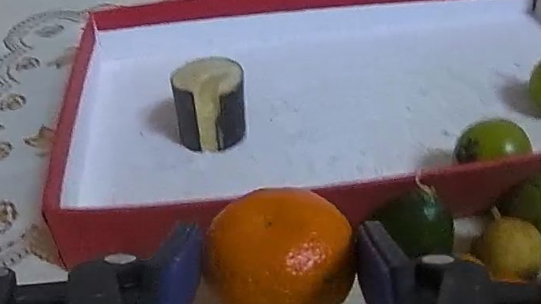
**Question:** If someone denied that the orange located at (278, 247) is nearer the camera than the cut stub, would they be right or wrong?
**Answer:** wrong

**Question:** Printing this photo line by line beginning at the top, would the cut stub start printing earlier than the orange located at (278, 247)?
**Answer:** yes

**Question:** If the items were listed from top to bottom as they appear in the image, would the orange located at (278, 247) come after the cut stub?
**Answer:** yes

